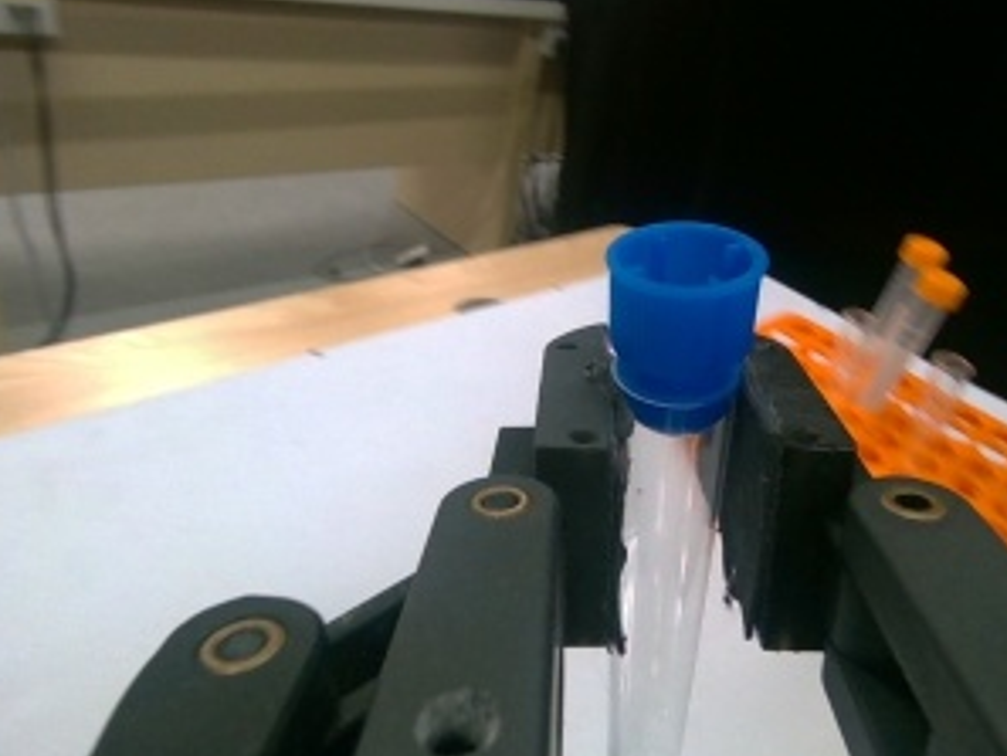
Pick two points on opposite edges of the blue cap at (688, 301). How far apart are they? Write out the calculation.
True size ≈ 2.6 cm
Opposite edges: (688, 222), (688, 432)
Size in the image = 432 − 222 = 210 px
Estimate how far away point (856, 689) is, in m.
0.07
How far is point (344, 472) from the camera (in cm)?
36.1
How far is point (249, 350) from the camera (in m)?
0.46
